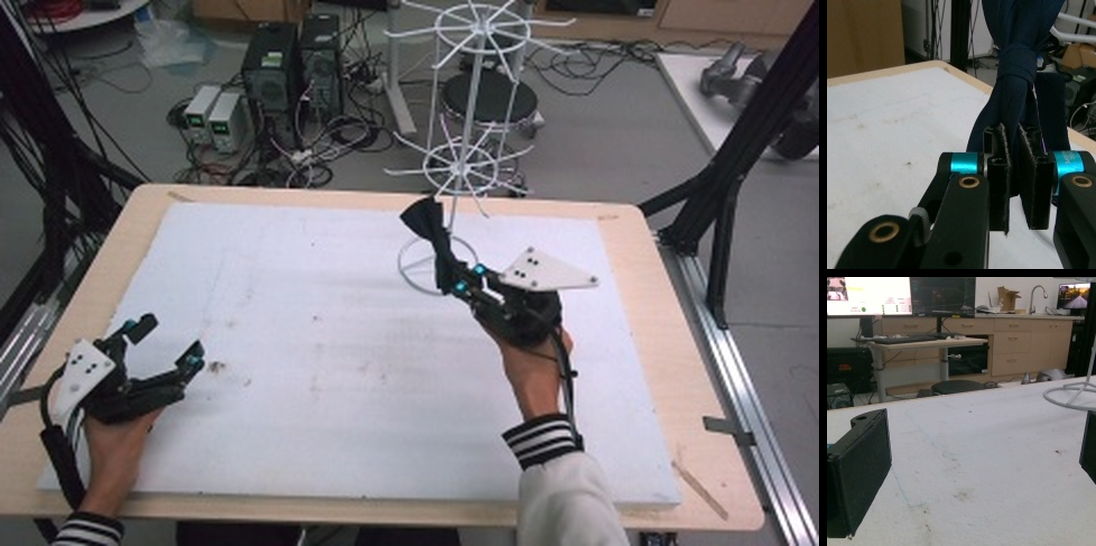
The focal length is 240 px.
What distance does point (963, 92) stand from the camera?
542 mm

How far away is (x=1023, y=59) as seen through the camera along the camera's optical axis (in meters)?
0.113

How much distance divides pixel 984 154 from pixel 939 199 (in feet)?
0.084

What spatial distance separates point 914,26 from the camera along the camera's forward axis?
7.432 ft

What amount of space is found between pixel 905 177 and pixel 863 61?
1.844m

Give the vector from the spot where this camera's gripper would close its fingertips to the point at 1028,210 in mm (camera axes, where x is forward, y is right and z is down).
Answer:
(-25, 5, 21)

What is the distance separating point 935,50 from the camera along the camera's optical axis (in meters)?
1.938

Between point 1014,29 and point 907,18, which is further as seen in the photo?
point 907,18

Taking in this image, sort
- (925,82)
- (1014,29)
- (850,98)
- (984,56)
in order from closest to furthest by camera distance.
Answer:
(1014,29) → (850,98) → (925,82) → (984,56)

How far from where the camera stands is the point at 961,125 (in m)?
0.434

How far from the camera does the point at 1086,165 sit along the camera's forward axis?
0.079 m

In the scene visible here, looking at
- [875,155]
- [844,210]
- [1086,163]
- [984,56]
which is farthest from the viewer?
[984,56]

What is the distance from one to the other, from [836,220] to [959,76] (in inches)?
18.10

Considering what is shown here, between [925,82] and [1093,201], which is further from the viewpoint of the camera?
[925,82]

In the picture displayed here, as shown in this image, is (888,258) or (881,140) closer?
(888,258)

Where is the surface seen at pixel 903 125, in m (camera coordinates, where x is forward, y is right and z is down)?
(0.424, -0.096, -0.014)

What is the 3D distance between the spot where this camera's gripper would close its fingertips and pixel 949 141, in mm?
285

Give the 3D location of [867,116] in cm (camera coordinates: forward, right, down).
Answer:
(44.6, -16.3, -3.3)

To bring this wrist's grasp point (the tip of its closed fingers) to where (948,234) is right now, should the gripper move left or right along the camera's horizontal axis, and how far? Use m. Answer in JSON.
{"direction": "left", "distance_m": 0.022}

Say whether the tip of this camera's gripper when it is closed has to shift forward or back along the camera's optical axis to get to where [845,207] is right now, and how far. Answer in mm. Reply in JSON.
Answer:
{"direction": "forward", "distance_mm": 173}

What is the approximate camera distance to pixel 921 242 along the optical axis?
0.204 feet

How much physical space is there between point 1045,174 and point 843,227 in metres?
0.253

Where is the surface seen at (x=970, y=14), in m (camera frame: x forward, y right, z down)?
(1.322, 0.048, -0.656)

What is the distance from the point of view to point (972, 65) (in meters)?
2.687

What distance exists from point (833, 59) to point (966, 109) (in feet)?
5.557

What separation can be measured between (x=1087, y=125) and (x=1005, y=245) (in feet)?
5.558

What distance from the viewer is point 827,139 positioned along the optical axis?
385 millimetres
